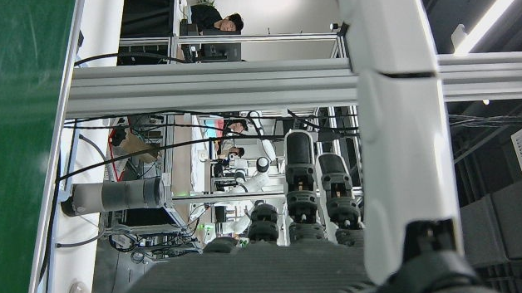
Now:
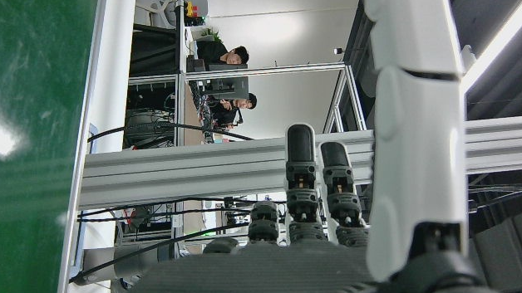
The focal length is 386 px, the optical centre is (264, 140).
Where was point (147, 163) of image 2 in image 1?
[135, 77]
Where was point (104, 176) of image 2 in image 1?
[95, 86]
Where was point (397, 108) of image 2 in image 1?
moved
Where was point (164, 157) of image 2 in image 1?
[154, 73]
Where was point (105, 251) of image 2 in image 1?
[94, 185]
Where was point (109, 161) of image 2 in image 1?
[99, 74]
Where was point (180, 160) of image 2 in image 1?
[165, 76]
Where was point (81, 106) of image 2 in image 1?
[76, 4]
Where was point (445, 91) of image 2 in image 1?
moved
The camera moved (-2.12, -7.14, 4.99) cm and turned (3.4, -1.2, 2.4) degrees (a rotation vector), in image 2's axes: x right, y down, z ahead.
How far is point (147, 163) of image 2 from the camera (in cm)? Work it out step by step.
Match in image 1: (135, 77)
Lens distortion: small
With the camera's turn undone = (135, 77) rotated by (-3.4, 1.2, -2.4) degrees = (143, 106)
Shift in y = 106 - 163 = -57 px
Pixels from centre = 106 - 140 = -34 px
Depth = (focal length * move down - pixels from centre * move ahead) / shift = (386 * (-7.14) - (-34) * 4.99) / (-57) = (-2756.04 - (-169.66)) / (-57) = -2586.38 / (-57) = 45.4 cm
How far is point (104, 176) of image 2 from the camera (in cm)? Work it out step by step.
Match in image 1: (95, 86)
Lens distortion: small
With the camera's turn undone = (95, 86) rotated by (-3.4, 1.2, -2.4) degrees = (104, 116)
Shift in y = 116 - 176 = -60 px
Pixels from centre = 116 - 140 = -24 px
Depth = (focal length * move down - pixels from centre * move ahead) / shift = (386 * (-7.14) - (-24) * 4.99) / (-60) = (-2756.04 - (-119.76)) / (-60) = -2636.28 / (-60) = 43.9 cm
